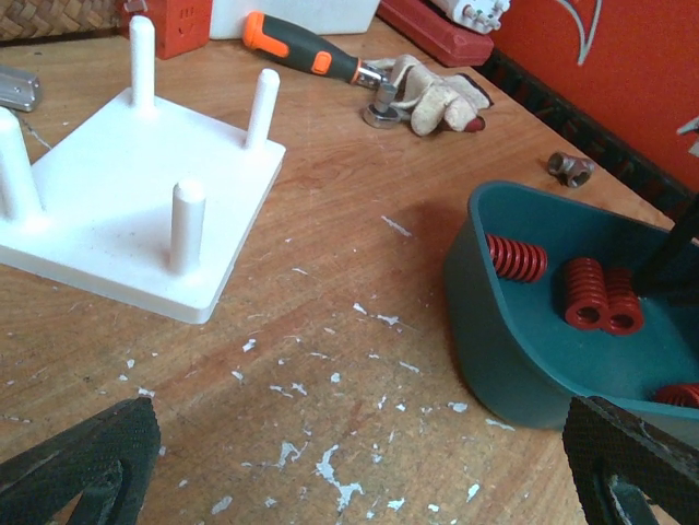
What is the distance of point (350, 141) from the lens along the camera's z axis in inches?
15.19

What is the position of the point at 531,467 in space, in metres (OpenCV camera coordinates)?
(0.098, 0.112, 0.237)

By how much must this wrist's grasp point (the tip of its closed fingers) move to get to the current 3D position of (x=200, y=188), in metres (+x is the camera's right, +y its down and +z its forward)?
(-0.068, -0.068, 0.088)

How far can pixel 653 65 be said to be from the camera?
21.93 inches

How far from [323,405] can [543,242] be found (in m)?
0.22

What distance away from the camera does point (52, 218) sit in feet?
0.71

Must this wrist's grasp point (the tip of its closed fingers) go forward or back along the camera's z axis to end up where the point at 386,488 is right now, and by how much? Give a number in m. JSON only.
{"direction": "forward", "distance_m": 0.108}

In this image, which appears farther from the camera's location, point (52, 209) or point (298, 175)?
point (298, 175)

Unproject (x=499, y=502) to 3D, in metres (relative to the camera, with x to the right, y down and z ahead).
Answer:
(0.074, 0.121, 0.218)

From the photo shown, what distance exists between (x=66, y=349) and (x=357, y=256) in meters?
0.17

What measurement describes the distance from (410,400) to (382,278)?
0.09 metres

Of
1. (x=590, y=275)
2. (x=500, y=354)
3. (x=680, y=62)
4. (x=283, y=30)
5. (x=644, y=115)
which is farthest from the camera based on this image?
(x=644, y=115)

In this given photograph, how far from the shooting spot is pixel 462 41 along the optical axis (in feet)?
1.85

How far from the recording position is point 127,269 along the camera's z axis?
0.696 feet

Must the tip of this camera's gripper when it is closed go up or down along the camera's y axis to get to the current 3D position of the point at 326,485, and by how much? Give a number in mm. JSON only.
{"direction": "down", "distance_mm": 66}

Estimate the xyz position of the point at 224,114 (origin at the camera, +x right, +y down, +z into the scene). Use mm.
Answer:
(-109, -126, 347)

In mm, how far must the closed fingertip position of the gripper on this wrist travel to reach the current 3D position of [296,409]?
127

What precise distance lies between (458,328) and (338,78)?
12.21 inches

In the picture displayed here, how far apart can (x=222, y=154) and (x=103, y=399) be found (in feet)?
0.56

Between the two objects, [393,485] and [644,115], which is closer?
[393,485]

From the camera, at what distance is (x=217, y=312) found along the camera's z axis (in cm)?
23.2

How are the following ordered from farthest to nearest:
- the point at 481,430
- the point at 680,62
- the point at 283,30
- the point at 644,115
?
the point at 644,115 > the point at 680,62 > the point at 283,30 > the point at 481,430

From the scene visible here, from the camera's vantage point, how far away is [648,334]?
13.88 inches

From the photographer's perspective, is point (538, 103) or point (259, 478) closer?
point (259, 478)

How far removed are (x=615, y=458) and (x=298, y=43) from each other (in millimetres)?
433

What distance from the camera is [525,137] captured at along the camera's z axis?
53.3cm

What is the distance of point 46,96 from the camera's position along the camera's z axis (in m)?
0.29
